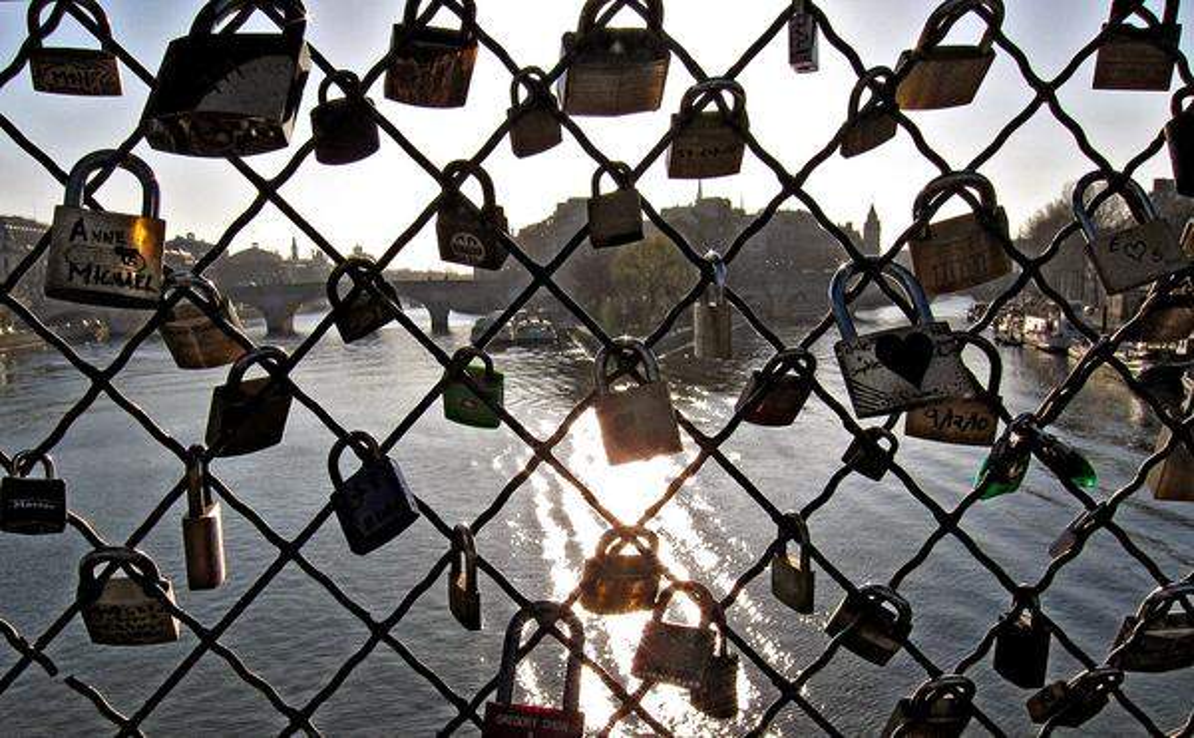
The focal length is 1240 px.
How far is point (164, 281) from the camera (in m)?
0.481
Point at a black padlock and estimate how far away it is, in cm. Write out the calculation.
Location: (371, 496)
Edge pixels: (353, 432), (381, 546)
Size in the image = sqrt((381 - 353)**2 + (546 - 432)**2) = 117 px
True size ~ 4.6 cm
Depth = focal length * true size / size in the image = 1240 * 4.6 / 117 = 48.8 cm
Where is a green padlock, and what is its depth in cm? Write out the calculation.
Location: (466, 396)
Edge pixels: (470, 347), (474, 426)
Size in the image = sqrt((474 - 470)**2 + (426 - 347)**2) = 79 px
True size ~ 3.4 cm
Depth = focal length * true size / size in the image = 1240 * 3.4 / 79 = 53.4 cm
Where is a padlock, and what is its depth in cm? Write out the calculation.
Location: (106, 241)
Edge pixels: (104, 305), (110, 150)
Size in the image = sqrt((110 - 104)**2 + (305 - 150)**2) = 155 px
True size ~ 5.8 cm
Depth = focal length * true size / size in the image = 1240 * 5.8 / 155 = 46.4 cm
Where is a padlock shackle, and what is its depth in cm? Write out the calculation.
Location: (544, 621)
Edge pixels: (542, 601), (566, 711)
Size in the image = sqrt((566 - 542)**2 + (711 - 601)**2) = 113 px
True size ~ 4.6 cm
Depth = focal length * true size / size in the image = 1240 * 4.6 / 113 = 50.5 cm
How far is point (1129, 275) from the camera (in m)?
0.498
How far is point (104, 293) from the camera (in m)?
0.458
